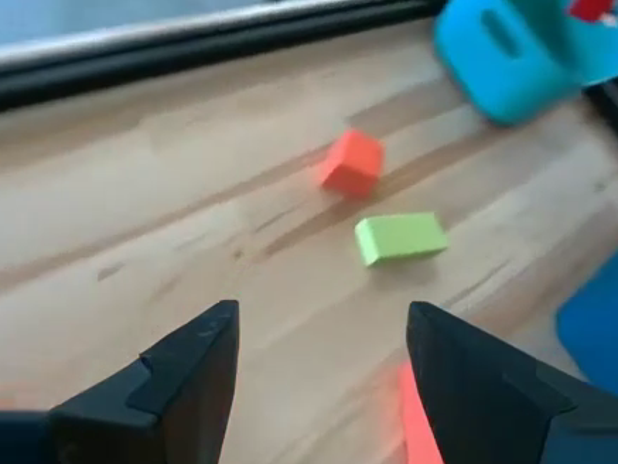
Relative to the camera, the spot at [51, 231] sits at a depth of 23.4 centimetres.
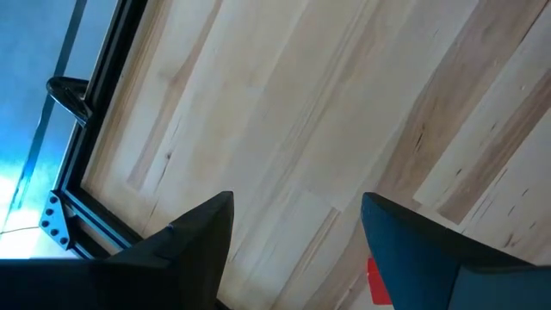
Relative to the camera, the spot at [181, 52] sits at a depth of 30.4 centimetres.
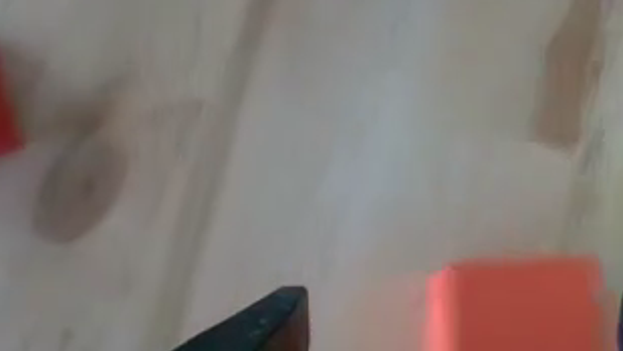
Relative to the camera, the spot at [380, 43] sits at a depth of 16.3 centimetres.
